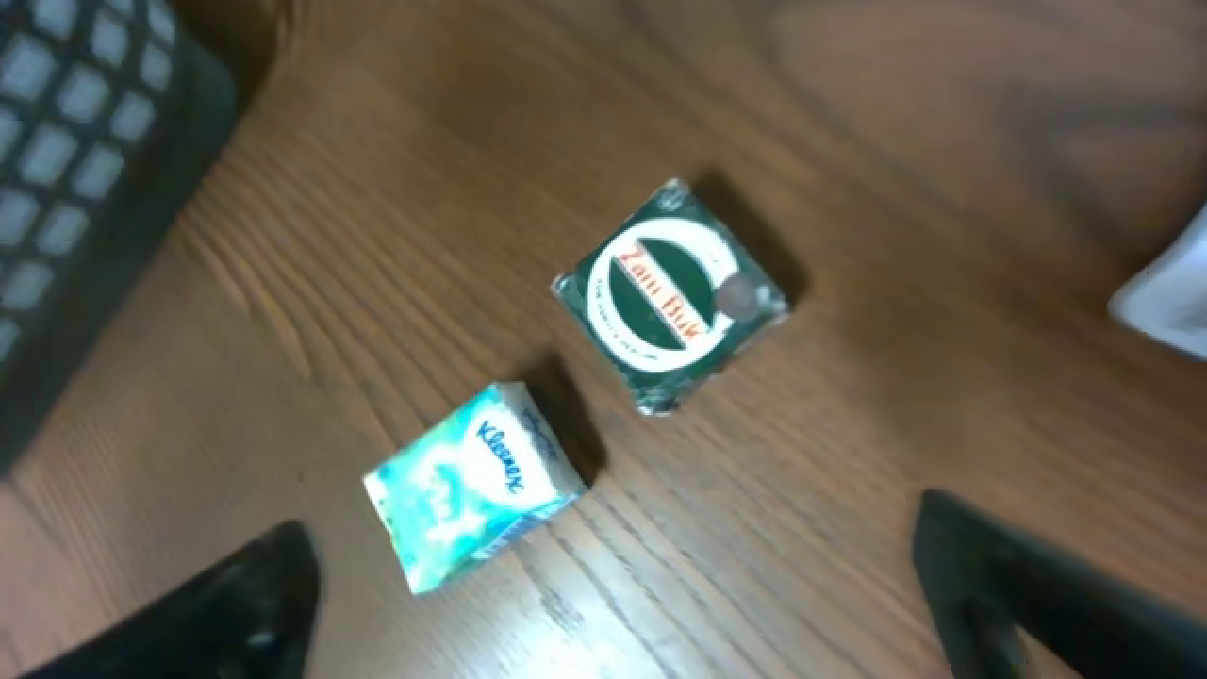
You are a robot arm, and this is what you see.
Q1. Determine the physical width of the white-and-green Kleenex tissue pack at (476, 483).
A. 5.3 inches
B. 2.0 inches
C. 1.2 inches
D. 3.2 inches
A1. B. 2.0 inches

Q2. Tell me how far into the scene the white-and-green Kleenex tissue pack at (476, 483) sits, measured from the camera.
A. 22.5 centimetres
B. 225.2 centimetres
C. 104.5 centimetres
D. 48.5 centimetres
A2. A. 22.5 centimetres

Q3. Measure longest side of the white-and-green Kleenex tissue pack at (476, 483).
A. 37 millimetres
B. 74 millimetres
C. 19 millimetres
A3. B. 74 millimetres

